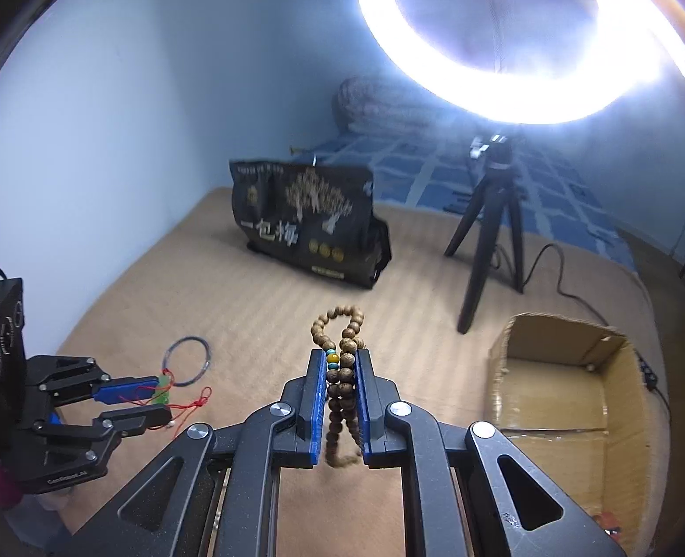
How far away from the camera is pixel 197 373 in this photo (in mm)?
259

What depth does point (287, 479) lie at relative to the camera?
17.4cm

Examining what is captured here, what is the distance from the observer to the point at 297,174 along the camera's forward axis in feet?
0.959

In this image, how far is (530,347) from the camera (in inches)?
8.28

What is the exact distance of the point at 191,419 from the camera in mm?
217

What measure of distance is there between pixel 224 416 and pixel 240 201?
294 millimetres

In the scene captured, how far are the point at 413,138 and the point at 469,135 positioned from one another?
0.208 meters

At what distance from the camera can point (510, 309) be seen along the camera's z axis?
283 mm

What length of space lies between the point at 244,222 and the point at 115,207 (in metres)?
0.313

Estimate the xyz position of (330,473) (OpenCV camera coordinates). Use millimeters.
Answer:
(-9, 158, 178)

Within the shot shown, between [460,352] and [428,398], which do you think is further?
[460,352]

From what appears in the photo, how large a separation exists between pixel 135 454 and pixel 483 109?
482 millimetres

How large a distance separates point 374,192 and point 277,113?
45.5 cm

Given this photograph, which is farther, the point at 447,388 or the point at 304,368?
the point at 304,368

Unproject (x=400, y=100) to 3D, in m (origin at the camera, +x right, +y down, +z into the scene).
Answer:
(0.211, -0.649, 0.816)

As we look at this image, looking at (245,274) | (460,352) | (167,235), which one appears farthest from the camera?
(167,235)

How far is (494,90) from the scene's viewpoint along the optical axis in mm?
157

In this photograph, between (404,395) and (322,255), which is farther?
(322,255)

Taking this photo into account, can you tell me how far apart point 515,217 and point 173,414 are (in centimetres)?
42.2

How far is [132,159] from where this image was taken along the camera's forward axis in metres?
0.387

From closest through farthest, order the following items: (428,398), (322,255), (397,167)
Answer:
(428,398)
(322,255)
(397,167)

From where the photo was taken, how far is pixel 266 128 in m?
0.694

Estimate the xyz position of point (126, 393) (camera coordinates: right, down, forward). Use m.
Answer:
(-0.153, 0.080, 0.133)
